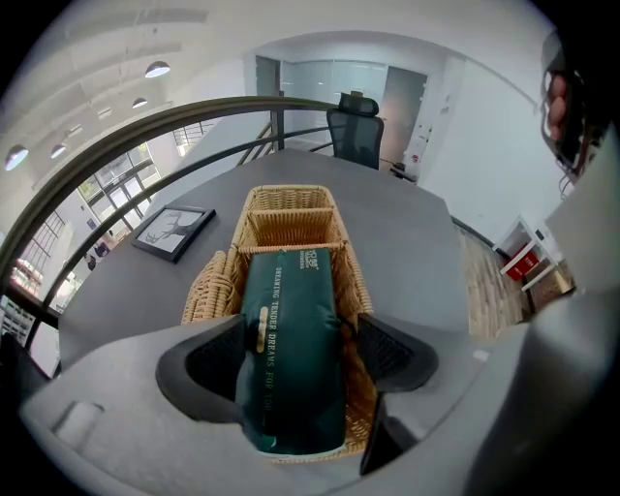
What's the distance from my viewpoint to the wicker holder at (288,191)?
23.2 centimeters

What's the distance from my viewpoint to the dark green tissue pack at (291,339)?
9.6 centimeters

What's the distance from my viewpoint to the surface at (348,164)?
56.3 centimeters

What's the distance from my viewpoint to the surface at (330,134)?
94.2 centimeters

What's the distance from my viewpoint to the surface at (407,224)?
33.0 centimeters

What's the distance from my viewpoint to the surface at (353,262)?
14.0 centimeters

